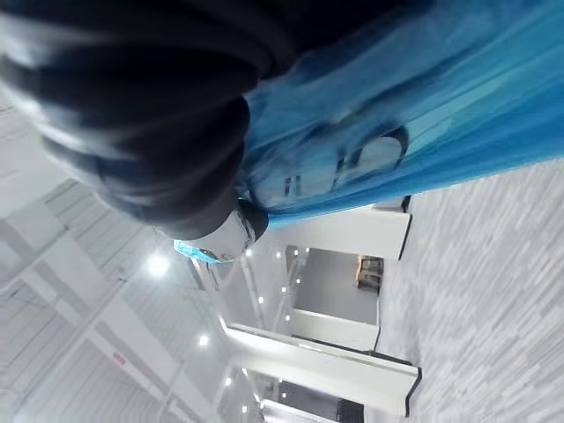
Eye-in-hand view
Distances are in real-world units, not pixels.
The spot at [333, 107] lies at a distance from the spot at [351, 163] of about 1.9 cm.
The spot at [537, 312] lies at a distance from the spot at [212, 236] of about 178.7 cm.
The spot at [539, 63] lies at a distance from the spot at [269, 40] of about 8.1 cm.
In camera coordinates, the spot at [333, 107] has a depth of 6.8 cm.
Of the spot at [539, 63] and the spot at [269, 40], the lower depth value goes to the spot at [269, 40].
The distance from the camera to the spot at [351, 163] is 8.0 cm.
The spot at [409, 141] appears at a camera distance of 7.4 cm.
